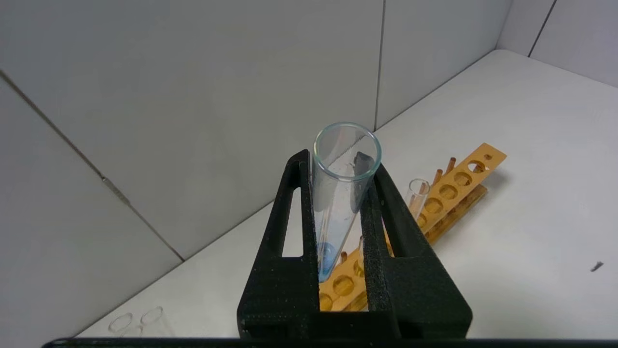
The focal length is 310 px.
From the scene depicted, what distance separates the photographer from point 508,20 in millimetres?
672

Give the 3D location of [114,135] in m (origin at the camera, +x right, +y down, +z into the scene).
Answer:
(-0.184, -0.035, 0.296)

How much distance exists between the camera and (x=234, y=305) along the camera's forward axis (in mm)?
416

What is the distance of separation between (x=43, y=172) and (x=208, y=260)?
244mm

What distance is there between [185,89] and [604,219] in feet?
1.869

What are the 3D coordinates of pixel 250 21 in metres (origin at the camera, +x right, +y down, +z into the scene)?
(-0.055, -0.150, 0.312)

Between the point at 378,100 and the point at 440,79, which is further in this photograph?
the point at 440,79

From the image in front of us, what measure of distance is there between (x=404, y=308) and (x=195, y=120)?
0.319m

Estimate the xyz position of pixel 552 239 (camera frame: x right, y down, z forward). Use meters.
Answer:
(0.337, 0.092, 0.421)

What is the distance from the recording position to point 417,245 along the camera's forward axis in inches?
3.26

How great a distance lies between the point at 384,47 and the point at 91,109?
0.383 metres

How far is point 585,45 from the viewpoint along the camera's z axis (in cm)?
59.1

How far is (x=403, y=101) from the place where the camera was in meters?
0.597

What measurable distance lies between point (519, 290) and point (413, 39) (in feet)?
1.278

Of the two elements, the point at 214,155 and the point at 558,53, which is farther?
the point at 558,53

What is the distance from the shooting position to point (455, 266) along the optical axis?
0.414m

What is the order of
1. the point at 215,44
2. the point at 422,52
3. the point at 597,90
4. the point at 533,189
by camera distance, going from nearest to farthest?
the point at 215,44 → the point at 533,189 → the point at 422,52 → the point at 597,90

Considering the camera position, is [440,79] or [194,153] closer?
[194,153]

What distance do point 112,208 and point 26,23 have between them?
190 millimetres

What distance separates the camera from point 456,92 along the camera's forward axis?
2.107 feet

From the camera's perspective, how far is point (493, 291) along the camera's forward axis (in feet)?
1.272

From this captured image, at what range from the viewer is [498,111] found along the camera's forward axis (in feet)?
1.935

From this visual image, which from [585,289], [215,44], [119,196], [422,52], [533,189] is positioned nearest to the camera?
[215,44]
